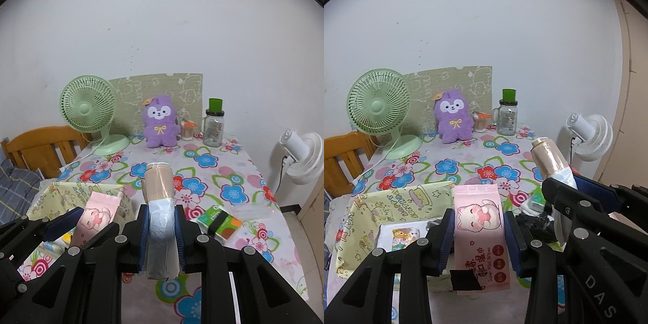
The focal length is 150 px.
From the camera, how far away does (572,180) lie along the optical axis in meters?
0.11

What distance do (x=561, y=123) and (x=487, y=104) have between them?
18.94 inches

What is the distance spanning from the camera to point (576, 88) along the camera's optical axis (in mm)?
724

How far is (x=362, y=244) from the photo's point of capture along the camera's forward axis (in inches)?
6.59

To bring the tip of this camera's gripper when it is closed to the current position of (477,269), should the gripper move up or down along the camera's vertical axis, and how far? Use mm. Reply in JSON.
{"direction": "down", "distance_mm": 31}

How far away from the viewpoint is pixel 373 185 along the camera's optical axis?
0.37 metres

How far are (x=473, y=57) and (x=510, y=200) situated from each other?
57.3 centimetres

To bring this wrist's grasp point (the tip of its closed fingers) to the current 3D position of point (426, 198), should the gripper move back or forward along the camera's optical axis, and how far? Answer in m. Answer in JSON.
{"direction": "forward", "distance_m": 0.115}

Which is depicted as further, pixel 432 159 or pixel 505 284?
pixel 432 159

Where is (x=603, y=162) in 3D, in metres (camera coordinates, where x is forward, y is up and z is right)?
(1.086, 0.022, 1.061)

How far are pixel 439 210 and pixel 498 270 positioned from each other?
0.647 feet

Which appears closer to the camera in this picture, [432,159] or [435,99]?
[432,159]

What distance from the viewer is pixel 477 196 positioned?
128mm

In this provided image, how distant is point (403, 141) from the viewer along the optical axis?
0.55 metres

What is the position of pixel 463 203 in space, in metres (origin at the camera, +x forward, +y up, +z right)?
(0.123, -0.034, -0.019)

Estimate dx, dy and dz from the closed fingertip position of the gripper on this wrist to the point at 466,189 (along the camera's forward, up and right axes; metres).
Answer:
(0.006, 0.021, -0.010)

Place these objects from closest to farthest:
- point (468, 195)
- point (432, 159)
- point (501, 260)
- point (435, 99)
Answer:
1. point (501, 260)
2. point (468, 195)
3. point (432, 159)
4. point (435, 99)

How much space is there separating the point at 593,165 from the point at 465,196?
4.768ft

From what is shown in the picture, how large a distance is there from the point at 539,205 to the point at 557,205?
7.66 inches

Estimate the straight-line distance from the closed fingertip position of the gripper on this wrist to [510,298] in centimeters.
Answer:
17.2

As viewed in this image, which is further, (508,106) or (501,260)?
(508,106)

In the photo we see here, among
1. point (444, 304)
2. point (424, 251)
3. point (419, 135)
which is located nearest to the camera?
point (424, 251)

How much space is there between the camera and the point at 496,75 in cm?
60.4

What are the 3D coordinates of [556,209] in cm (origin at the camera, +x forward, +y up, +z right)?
(9.5, -3.2, 4.9)

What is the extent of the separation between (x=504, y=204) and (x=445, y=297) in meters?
0.23

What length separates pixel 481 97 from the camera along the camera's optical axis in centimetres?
64.5

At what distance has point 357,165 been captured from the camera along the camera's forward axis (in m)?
0.57
